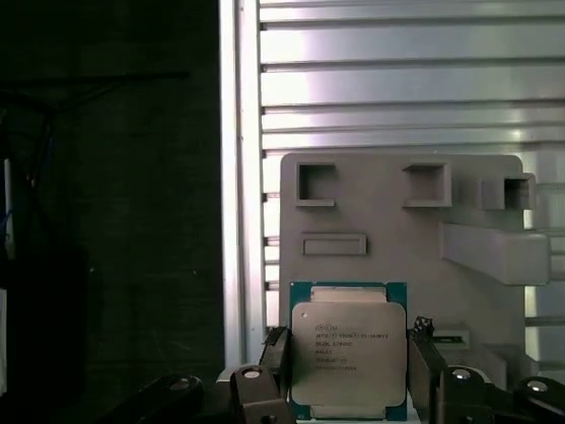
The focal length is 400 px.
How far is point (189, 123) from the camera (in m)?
1.21
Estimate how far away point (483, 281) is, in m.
0.36
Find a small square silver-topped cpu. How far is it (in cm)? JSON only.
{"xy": [350, 348], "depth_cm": 14.9}
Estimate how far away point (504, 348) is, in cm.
35.2
